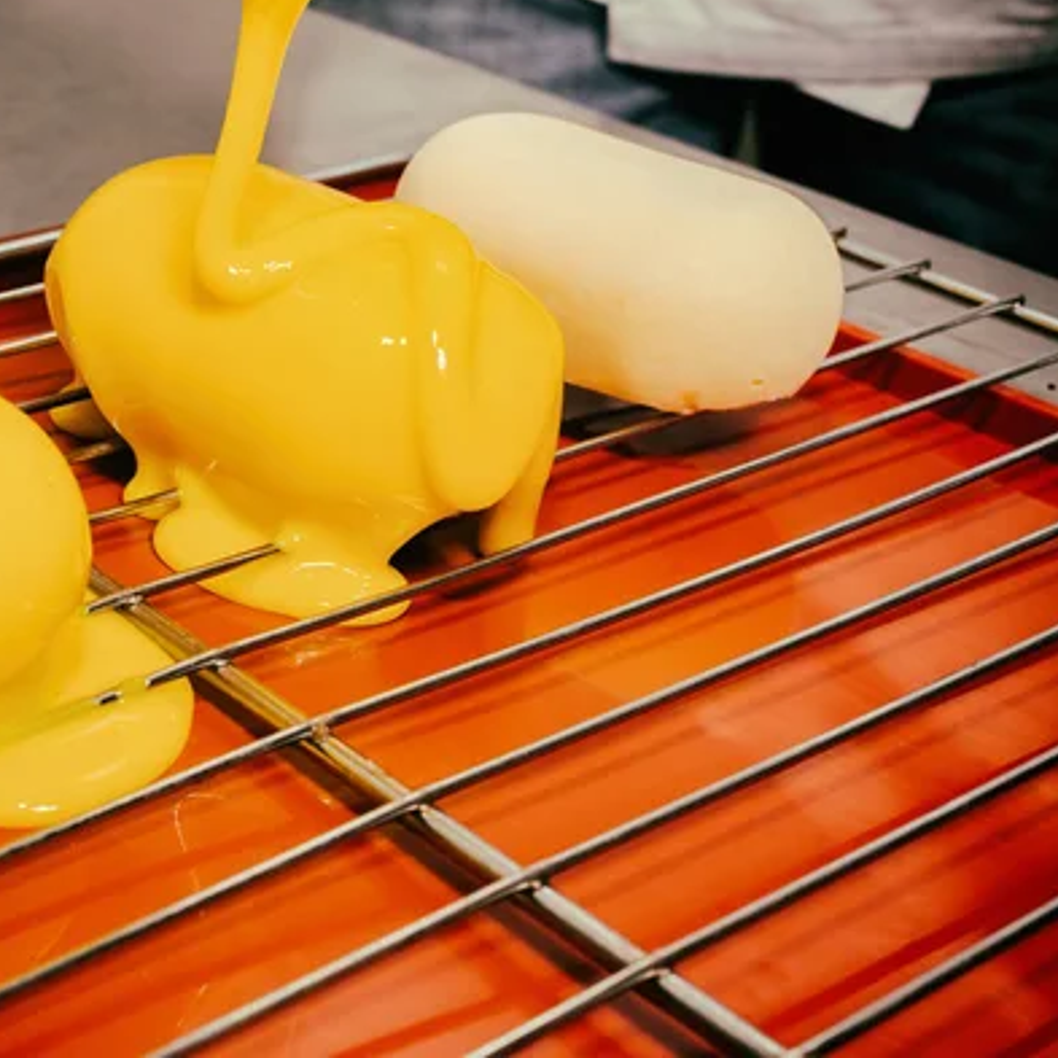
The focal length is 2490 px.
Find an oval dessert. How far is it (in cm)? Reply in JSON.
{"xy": [642, 259], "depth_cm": 36.2}
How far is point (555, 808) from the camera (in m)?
0.312
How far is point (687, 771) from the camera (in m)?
0.319
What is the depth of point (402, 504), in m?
0.338
